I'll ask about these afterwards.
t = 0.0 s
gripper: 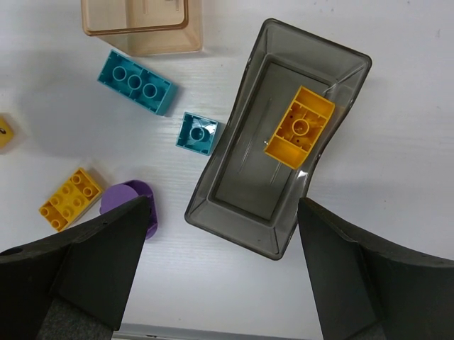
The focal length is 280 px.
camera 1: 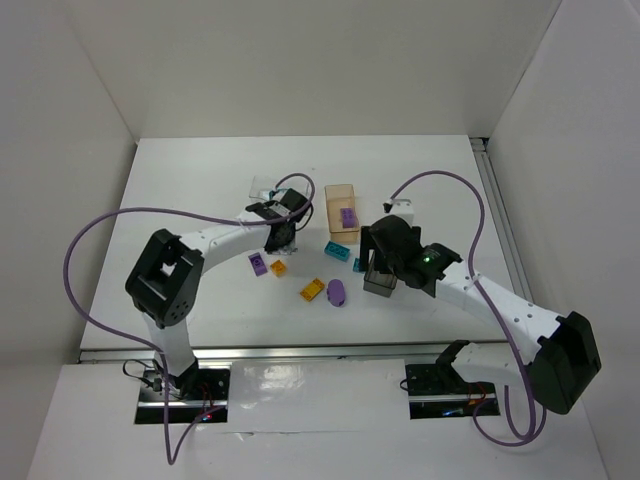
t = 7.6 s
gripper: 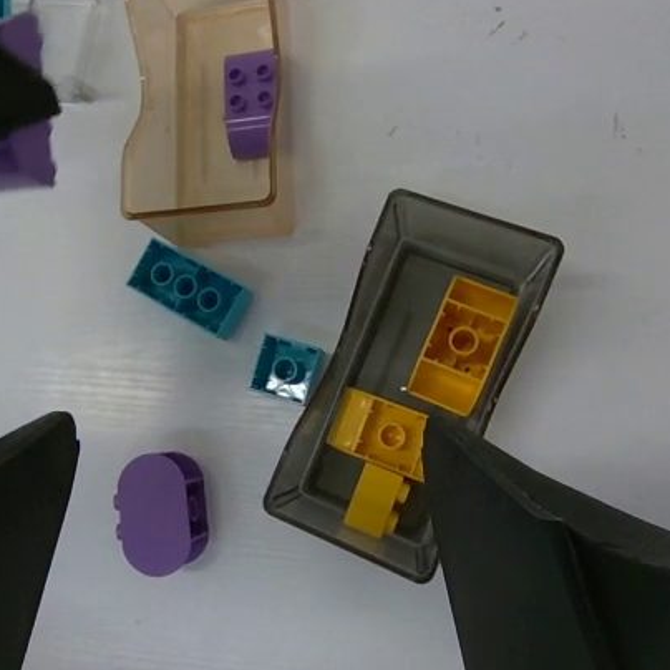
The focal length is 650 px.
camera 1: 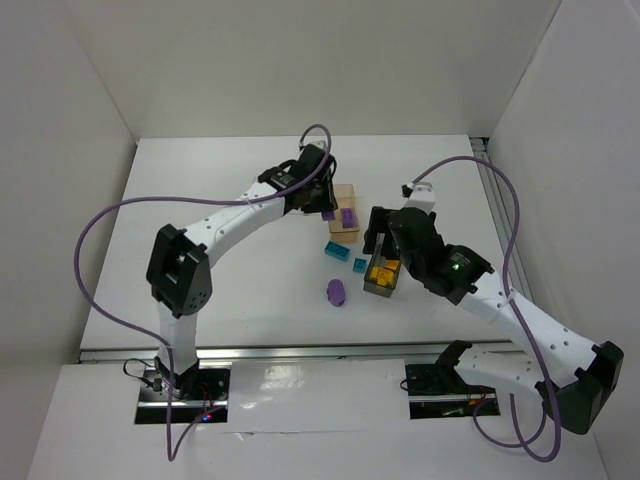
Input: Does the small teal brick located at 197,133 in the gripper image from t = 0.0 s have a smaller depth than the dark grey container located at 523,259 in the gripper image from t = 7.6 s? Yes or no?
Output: Yes.
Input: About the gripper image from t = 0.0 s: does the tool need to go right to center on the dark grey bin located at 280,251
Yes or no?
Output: Yes.
